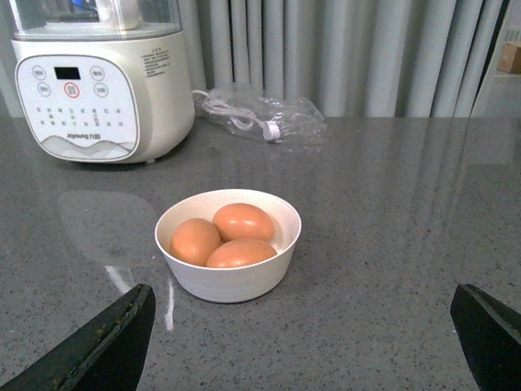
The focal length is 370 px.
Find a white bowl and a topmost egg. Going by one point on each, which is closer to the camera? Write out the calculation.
White bowl: at (234, 285), depth ≈ 26.2 cm
Topmost egg: at (238, 220), depth ≈ 31.8 cm
Compare the depths: 26.2 < 31.8
Closer: white bowl
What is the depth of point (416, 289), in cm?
29.6
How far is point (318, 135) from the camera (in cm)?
59.1
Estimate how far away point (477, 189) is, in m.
0.446
